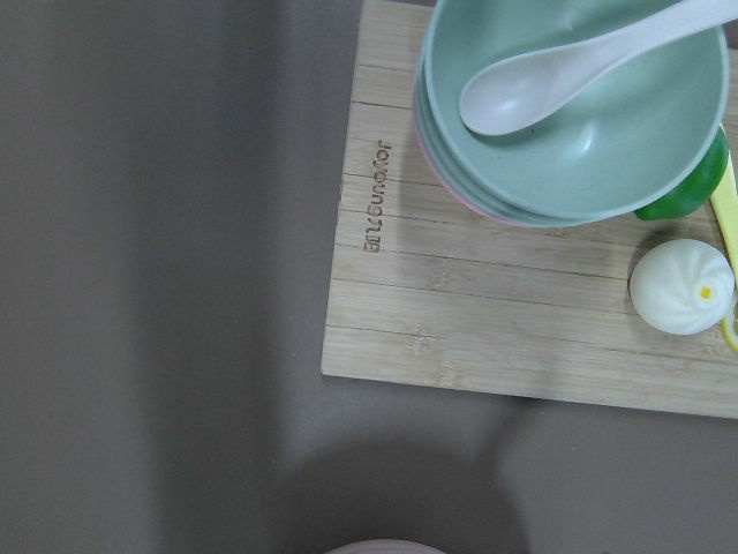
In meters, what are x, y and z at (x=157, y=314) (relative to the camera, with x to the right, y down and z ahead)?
(-0.143, 0.026, 0.358)

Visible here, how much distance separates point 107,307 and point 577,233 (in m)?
0.313

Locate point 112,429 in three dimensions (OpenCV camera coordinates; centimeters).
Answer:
(-17.6, 10.6, 36.4)

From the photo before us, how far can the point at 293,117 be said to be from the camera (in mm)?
348

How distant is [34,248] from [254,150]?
0.160 m

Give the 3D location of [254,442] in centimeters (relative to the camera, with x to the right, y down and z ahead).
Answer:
(-8.0, 11.5, 36.7)

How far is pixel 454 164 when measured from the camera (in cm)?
24.0

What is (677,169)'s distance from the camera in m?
0.233

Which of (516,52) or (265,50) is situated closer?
(516,52)

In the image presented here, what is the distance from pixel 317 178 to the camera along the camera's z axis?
0.351 m

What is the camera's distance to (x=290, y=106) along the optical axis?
0.347 meters

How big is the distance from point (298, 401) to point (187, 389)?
0.075 m

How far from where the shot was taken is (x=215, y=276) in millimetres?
356

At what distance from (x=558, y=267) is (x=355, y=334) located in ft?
0.454

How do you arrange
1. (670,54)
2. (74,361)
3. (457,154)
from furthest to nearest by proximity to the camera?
(74,361), (670,54), (457,154)

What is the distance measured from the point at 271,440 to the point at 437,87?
25.6 cm

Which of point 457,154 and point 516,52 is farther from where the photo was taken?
point 516,52

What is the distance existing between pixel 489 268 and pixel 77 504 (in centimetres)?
32.4

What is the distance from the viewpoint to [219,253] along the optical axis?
13.98 inches

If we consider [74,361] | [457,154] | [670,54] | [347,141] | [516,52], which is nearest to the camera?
[457,154]

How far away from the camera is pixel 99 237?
0.352m

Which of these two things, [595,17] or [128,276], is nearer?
[595,17]

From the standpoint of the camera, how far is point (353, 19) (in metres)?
0.342
